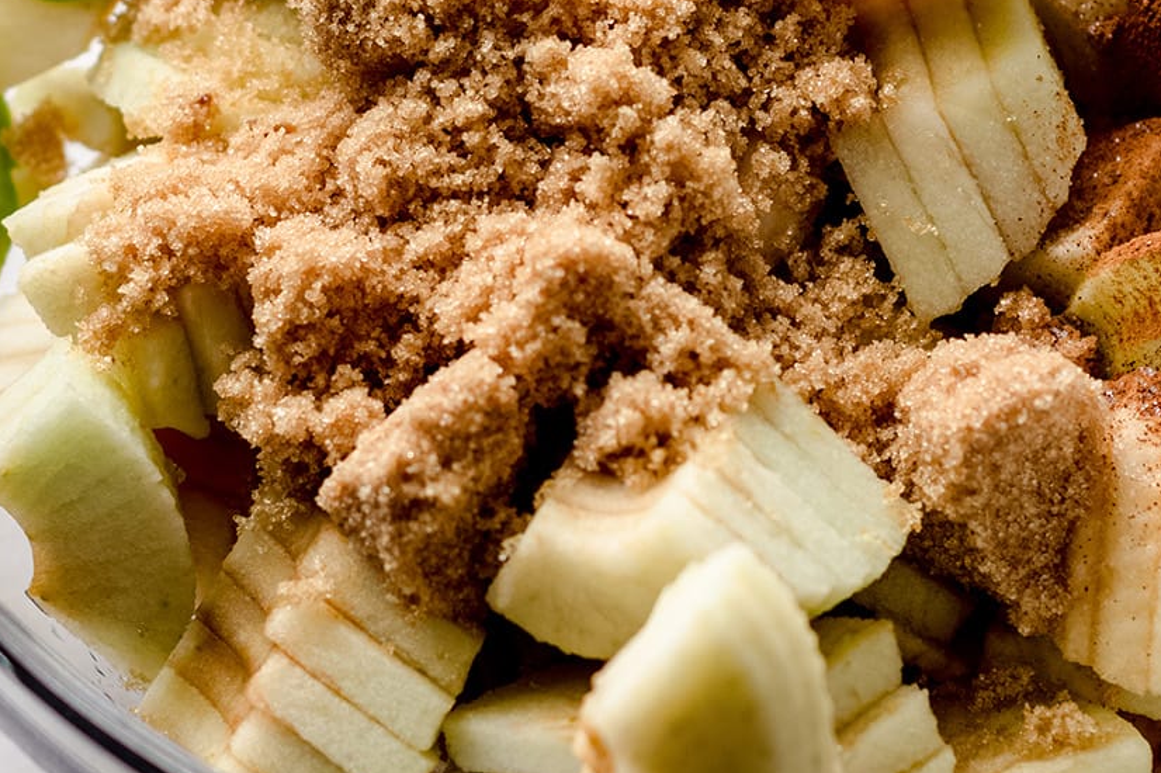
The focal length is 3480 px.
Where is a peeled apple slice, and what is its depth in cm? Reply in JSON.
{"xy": [693, 519], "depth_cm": 38.4}
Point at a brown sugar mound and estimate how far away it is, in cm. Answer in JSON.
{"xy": [501, 70], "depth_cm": 41.7}
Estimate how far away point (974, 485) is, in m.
0.399
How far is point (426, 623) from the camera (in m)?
0.400
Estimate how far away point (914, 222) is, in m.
0.423
